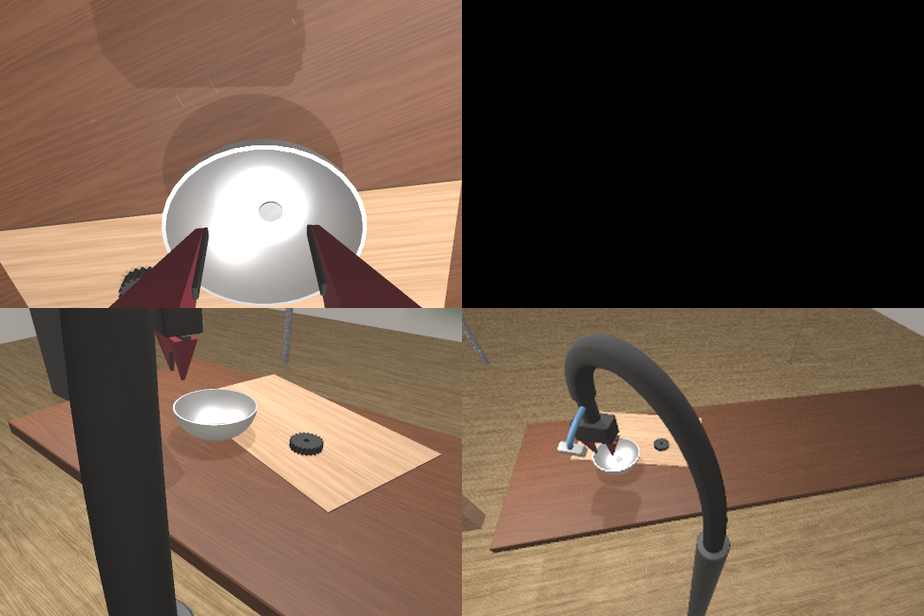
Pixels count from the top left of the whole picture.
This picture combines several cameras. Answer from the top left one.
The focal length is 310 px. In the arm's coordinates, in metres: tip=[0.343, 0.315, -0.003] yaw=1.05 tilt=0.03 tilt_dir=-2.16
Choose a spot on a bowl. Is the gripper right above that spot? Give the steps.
Bowl: pixel (254, 242)
Going straight down, the gripper lands at: (258, 142)
Error right in the picture ≈ -0.006 m
Error up in the picture ≈ -0.113 m
Picture right, in the arm's axes = (cos(yaw), sin(yaw)) = (cos(1.05), sin(1.05)) = (0.498, 0.867)
Picture up, in the arm's axes = (-sin(yaw), cos(yaw)) = (-0.867, 0.498)
Move = error right * picture right + error up * picture up = -0.006 * (0.498, 0.867) + (-0.113) * (-0.867, 0.498) = (0.095, -0.061) m
New position = tip + move = (0.343, 0.315) + (0.095, -0.061) = (0.438, 0.254) m
Distance to move = sqrt(0.095^2 + (-0.061)^2) = 0.113 m
Lined up (within 0.02 m)? 0.113 >= 0.02, so no
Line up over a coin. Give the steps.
Coin: pixel (271, 211)
Going straight down, the gripper lands at: (258, 142)
Error right in the picture ≈ 0.010 m
Error up in the picture ≈ -0.081 m
Picture right, in the arm's axes = (cos(yaw), sin(yaw)) = (cos(1.05), sin(1.05)) = (0.498, 0.867)
Picture up, in the arm's axes = (-sin(yaw), cos(yaw)) = (-0.867, 0.498)
Move = error right * picture right + error up * picture up = 0.010 * (0.498, 0.867) + (-0.081) * (-0.867, 0.498) = (0.075, -0.032) m
New position = tip + move = (0.343, 0.315) + (0.075, -0.032) = (0.418, 0.283) m
Distance to move = sqrt(0.075^2 + (-0.032)^2) = 0.082 m
Lined up to begin with (within 0.02 m)? 0.082 >= 0.02, so no
